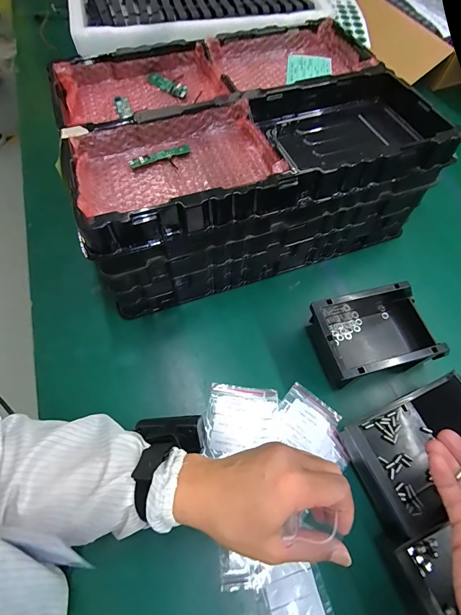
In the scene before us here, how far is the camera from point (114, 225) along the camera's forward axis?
0.31 m

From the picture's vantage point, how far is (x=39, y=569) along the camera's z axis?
0.904 ft

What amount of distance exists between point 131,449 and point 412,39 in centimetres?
87.4

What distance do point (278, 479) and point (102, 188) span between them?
1.164ft

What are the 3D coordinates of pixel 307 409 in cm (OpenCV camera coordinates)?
(9.5, 12.6, 40.6)

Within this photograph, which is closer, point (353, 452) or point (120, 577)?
point (120, 577)

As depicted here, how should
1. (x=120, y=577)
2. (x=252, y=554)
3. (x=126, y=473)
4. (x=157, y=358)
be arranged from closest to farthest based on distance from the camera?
(x=252, y=554), (x=126, y=473), (x=120, y=577), (x=157, y=358)

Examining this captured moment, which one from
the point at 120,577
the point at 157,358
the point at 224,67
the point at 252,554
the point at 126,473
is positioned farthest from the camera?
the point at 224,67

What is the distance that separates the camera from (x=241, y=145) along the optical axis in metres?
0.42

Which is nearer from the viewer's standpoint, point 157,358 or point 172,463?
point 172,463

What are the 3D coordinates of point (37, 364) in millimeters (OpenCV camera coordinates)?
(-261, 76, 440)

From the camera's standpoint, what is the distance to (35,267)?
0.49 metres

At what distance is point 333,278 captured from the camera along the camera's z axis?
20.50 inches

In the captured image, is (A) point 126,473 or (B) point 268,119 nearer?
(A) point 126,473

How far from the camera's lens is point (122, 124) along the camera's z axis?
40.0 centimetres

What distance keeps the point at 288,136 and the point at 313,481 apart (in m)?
0.45

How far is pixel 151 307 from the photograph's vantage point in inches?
18.07

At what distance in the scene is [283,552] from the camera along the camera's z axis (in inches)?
10.36

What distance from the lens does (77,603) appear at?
12.53 inches

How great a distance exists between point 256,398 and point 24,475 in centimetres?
24.9

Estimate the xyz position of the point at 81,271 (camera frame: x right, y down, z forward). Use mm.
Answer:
(-226, -55, 491)

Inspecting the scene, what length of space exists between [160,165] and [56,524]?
15.27 inches

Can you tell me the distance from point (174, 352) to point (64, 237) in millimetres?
266
